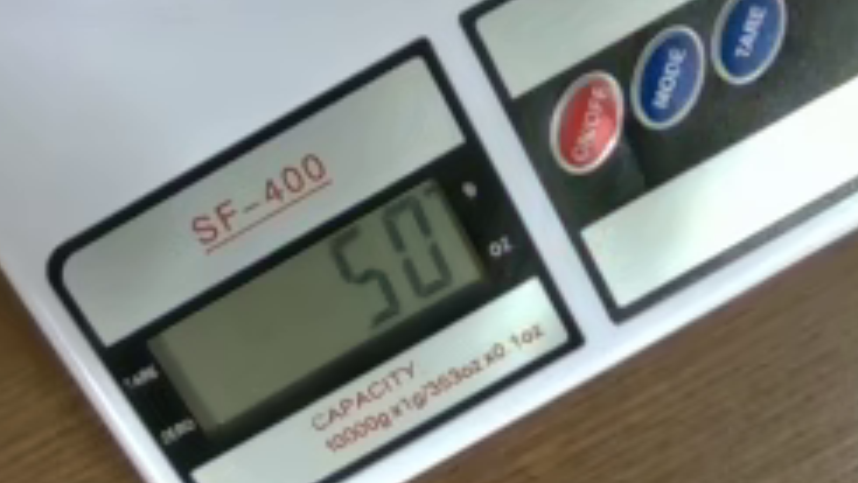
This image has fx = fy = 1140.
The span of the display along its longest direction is 5.1 cm.
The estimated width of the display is 1.7 cm.
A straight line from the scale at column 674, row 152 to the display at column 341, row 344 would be 6.1 cm long.
